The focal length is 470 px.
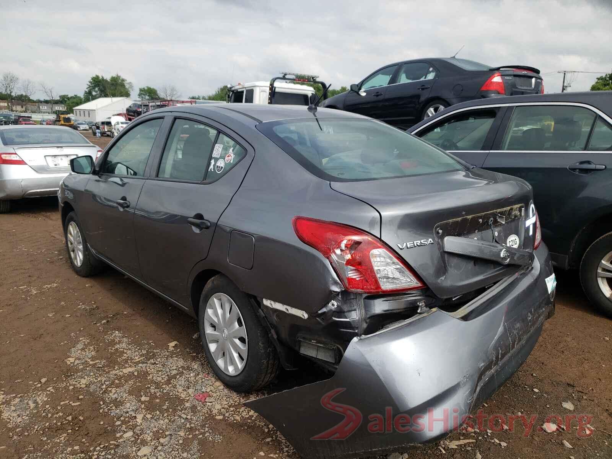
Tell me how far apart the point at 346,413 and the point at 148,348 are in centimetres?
190

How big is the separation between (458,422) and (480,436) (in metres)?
0.71

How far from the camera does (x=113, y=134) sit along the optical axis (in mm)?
40469

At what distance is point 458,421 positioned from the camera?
177 centimetres

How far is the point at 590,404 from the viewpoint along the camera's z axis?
260 cm

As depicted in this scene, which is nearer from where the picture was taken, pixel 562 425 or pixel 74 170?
pixel 562 425

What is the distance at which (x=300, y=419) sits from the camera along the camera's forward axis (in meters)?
2.03

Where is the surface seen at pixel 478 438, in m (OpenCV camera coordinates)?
(0.85, 1.03, 2.33)

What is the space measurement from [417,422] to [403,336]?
0.31 meters

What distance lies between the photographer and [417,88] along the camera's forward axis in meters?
7.82

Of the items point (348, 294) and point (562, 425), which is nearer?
point (348, 294)

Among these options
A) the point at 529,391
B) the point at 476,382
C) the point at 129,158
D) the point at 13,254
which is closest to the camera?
the point at 476,382

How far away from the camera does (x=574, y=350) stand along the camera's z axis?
3168 mm

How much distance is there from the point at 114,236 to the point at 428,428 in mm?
2835

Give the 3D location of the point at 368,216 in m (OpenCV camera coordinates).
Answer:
(0.25, -0.05, 1.90)

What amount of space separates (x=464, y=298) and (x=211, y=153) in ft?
5.46

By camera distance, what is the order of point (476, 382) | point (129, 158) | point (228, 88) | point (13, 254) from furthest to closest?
1. point (228, 88)
2. point (13, 254)
3. point (129, 158)
4. point (476, 382)

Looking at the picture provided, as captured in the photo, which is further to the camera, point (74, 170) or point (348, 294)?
point (74, 170)

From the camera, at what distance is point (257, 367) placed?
242 cm

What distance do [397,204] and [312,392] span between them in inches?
33.7

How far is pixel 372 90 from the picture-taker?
8.79 m

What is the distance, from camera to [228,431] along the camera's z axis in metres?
2.40

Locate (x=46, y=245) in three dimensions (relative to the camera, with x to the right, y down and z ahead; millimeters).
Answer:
(-3272, 200, 5965)
